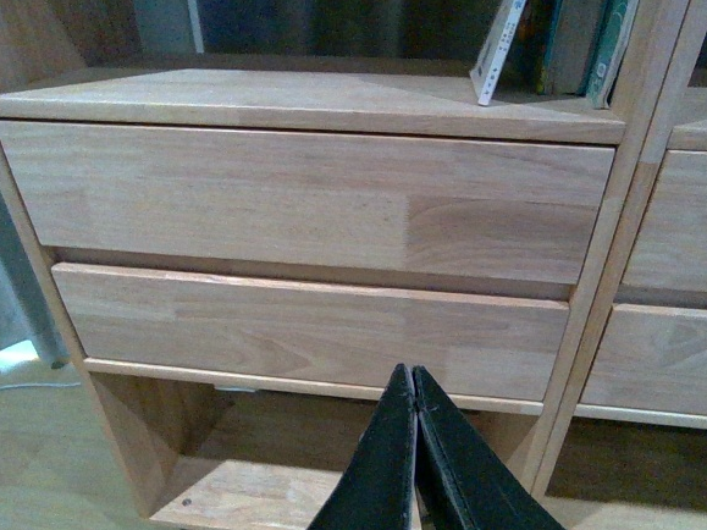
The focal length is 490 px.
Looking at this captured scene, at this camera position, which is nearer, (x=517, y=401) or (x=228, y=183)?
(x=228, y=183)

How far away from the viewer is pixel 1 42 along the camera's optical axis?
0.48 meters

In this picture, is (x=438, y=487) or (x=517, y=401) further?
(x=517, y=401)

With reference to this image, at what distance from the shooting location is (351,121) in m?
0.41

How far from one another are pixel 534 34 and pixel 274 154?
0.938 ft

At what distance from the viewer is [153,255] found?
1.706 ft

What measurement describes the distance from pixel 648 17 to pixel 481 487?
41.0cm

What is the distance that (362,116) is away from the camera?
1.326 ft

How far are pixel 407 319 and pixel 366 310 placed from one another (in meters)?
0.04

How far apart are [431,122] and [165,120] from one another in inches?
9.07

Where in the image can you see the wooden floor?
[45,468]

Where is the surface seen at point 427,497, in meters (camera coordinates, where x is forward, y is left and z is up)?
(0.080, -0.012, -0.039)

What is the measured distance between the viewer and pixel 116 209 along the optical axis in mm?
485

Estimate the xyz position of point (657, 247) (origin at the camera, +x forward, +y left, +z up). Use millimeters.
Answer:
(424, -270, 16)

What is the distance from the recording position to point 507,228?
0.43 meters

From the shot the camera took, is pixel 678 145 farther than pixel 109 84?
No

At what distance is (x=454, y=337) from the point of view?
50.4 centimetres

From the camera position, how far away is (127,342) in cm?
58.1
